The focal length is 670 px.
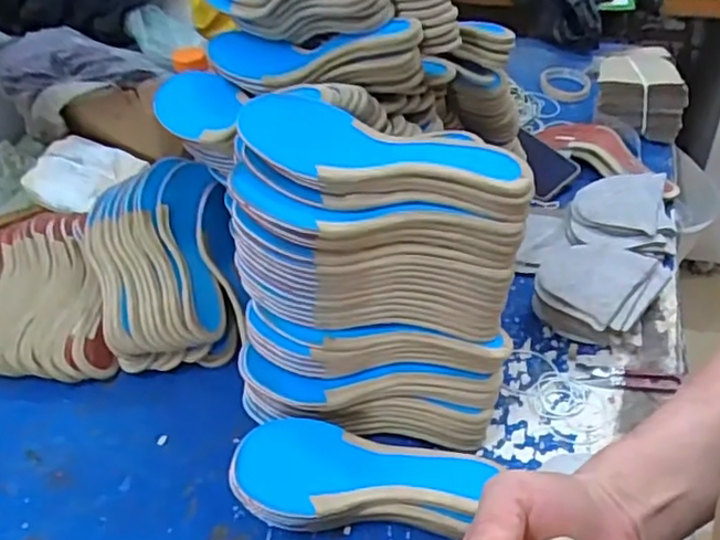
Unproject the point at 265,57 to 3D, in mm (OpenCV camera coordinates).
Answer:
(-91, -210, 703)

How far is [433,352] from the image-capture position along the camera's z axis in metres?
0.59

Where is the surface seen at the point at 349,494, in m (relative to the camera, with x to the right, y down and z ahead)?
(-0.008, 0.186, 0.545)

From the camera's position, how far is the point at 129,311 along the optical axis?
2.252ft

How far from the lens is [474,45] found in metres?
0.72

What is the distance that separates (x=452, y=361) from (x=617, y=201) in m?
0.36

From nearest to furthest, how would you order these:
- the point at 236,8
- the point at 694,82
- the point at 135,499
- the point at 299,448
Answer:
the point at 299,448 → the point at 135,499 → the point at 236,8 → the point at 694,82

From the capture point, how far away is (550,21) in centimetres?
119.8

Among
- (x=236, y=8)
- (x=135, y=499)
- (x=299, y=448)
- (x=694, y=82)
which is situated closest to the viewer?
(x=299, y=448)

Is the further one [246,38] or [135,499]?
[246,38]

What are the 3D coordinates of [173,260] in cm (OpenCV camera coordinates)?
(-18.7, -0.8, 71.4)

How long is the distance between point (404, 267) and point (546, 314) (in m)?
0.23

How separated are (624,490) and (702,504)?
4.3 centimetres

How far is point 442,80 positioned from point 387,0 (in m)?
0.11

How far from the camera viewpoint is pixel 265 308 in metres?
0.58

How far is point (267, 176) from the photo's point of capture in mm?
536

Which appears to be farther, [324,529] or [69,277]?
[69,277]

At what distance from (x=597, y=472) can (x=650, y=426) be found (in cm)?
3.9

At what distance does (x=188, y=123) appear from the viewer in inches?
26.77

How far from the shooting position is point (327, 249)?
54.6 cm

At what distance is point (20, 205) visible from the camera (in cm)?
94.4

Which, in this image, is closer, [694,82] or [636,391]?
[636,391]

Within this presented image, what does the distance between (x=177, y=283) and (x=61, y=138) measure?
0.36 m
